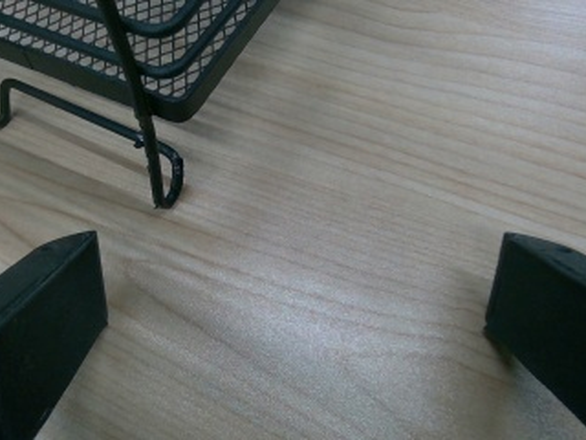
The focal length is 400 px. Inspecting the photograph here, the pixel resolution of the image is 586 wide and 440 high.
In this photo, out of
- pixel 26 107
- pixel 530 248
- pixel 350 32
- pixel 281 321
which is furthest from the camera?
pixel 350 32

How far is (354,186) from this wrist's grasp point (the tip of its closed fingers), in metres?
0.02

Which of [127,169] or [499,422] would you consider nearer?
[499,422]

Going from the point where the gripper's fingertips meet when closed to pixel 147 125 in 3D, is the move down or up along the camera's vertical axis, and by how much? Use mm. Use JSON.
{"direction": "up", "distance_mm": 26}

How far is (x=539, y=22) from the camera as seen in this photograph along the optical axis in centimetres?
15.0

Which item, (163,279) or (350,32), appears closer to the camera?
(163,279)

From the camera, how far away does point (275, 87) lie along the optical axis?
5.12 inches

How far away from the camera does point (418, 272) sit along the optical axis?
0.10 m

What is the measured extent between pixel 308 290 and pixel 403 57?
0.09m

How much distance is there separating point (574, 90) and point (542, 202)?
0.05 metres

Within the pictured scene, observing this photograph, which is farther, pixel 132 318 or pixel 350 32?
pixel 350 32

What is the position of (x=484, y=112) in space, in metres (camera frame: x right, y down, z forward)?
(0.060, -0.034, 0.130)

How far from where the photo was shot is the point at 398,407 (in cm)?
9.0

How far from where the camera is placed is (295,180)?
11.4 centimetres

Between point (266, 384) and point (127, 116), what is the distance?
0.294 feet

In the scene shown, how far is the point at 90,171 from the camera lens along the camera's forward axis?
11.1 cm

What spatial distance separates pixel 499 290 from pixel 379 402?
0.115 feet

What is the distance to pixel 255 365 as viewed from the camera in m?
0.09

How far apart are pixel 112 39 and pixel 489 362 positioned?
0.10 metres

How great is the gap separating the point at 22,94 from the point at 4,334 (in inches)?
4.08

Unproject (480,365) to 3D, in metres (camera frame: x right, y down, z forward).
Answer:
(0.043, 0.034, 0.095)

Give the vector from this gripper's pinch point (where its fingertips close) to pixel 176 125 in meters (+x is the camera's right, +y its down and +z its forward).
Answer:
(-0.035, -0.036, 0.008)

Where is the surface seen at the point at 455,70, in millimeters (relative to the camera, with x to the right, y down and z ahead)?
(54, -50, 137)

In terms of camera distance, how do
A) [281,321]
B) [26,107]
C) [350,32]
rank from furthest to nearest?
[350,32] → [26,107] → [281,321]

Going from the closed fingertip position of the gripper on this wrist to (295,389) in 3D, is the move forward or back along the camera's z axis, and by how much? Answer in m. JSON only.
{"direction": "back", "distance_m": 0.023}

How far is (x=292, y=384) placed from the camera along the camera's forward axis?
3.56 inches

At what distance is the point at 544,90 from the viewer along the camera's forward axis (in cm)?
13.5
